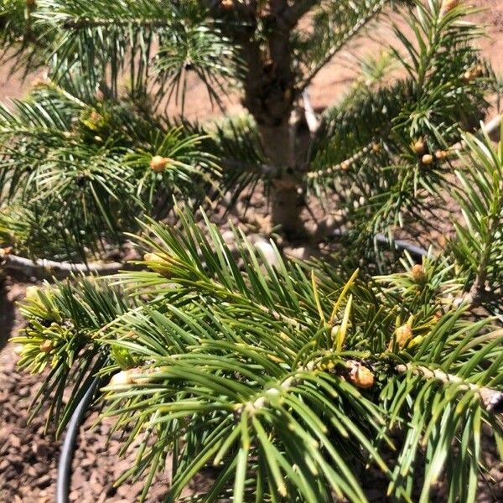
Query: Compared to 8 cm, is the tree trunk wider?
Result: no
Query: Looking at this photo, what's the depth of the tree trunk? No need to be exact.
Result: 108 cm
